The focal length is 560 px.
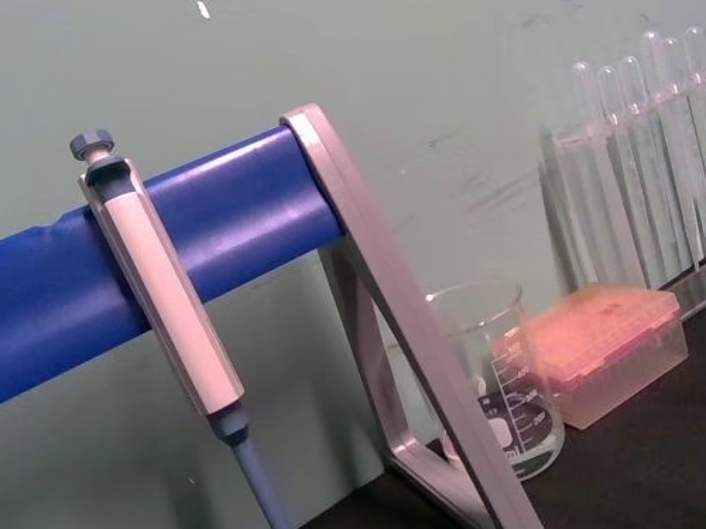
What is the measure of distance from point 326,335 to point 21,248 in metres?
0.265

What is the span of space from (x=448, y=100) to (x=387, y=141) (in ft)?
0.236

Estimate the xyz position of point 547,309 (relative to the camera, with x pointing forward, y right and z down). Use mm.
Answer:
(530, 185, 43)

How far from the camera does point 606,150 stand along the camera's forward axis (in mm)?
557

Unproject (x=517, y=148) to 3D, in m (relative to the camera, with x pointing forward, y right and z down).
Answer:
(0.534, 0.157, -0.110)

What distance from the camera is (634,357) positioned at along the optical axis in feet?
1.479

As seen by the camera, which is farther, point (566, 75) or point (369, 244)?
point (566, 75)

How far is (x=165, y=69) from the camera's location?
0.412 meters

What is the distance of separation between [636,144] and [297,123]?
1.395 ft

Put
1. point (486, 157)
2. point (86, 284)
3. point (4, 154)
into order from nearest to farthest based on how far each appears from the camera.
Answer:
point (86, 284), point (4, 154), point (486, 157)

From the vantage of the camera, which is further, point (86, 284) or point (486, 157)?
point (486, 157)

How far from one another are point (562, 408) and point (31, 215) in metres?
0.419

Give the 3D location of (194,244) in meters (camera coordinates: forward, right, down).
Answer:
(0.256, -0.073, -0.009)

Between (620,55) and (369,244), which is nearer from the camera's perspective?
(369,244)

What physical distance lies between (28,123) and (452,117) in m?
0.338

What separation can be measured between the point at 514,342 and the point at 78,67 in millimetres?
367

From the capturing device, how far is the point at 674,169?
1.918 ft

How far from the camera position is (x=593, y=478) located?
388mm

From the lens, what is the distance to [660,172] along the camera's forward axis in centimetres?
57.8

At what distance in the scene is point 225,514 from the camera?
1.430 ft

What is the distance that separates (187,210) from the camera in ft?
0.844

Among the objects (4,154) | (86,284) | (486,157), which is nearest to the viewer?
(86,284)

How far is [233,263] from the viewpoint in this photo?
261mm
